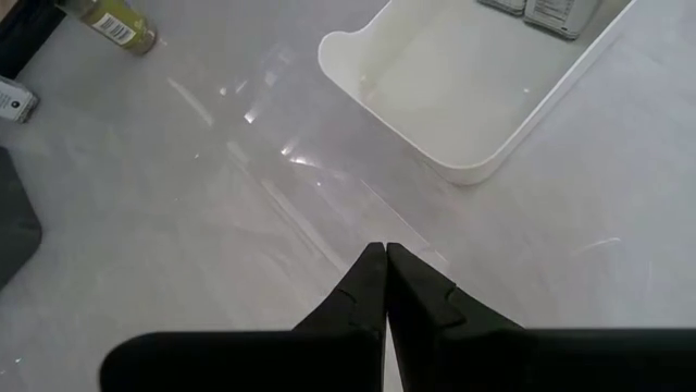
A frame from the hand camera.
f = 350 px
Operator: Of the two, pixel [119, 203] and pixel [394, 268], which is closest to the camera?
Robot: Pixel [394, 268]
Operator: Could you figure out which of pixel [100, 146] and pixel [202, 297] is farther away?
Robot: Pixel [100, 146]
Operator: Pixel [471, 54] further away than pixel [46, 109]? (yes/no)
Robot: No
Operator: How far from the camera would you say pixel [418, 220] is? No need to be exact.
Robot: 28 cm
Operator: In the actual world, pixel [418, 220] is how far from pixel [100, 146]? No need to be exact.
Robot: 38 cm
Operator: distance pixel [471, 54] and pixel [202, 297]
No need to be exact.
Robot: 32 cm
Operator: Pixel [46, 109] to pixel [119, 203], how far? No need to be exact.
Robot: 21 cm
